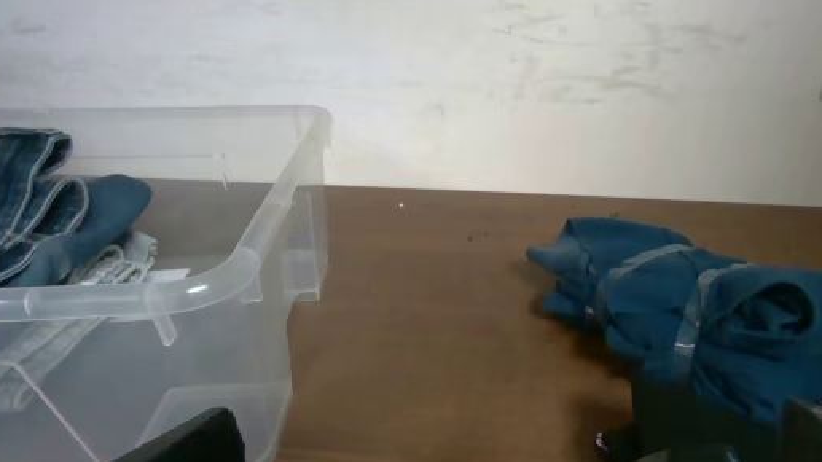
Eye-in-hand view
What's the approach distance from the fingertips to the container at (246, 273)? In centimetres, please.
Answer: 12 cm ahead.
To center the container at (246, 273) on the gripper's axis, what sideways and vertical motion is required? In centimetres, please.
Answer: You'd move 10 cm to the left and 3 cm down.
